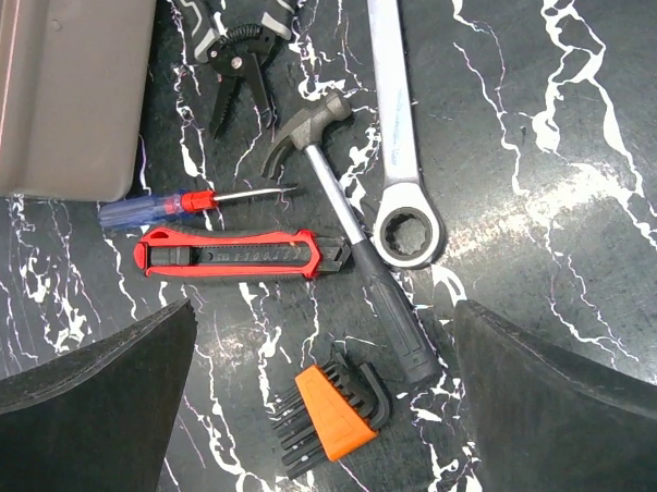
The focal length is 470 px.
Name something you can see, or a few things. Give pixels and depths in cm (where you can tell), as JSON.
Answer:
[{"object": "small black-gripped hammer", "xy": [357, 244], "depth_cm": 25.8}, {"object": "long silver ring spanner", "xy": [391, 113]}, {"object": "blue-handled screwdriver", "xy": [155, 210], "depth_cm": 31.7}, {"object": "orange hex key holder", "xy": [328, 411], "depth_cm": 25.8}, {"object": "red-and-black utility knife", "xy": [231, 254], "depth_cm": 29.4}]

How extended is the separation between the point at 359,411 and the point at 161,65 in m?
0.278

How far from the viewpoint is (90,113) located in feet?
0.978

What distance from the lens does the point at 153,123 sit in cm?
34.6

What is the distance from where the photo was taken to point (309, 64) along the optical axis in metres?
0.292

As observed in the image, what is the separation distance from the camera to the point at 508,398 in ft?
0.342

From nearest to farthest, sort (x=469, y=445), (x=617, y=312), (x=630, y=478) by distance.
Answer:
1. (x=630, y=478)
2. (x=617, y=312)
3. (x=469, y=445)

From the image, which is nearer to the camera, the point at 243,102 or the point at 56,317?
the point at 243,102

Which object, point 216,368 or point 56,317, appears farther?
point 56,317

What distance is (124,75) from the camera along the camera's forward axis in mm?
318

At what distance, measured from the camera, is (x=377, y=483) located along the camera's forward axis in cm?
25.4

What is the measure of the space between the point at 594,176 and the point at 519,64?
6.8 centimetres

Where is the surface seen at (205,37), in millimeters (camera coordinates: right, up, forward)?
(-83, 140, 316)

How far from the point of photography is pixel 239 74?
0.306m

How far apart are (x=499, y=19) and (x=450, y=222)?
0.357 ft

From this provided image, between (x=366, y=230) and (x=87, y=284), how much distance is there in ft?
0.763

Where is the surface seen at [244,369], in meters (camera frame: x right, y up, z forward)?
(-0.053, -0.078, 0.296)

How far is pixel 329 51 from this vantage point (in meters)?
0.286
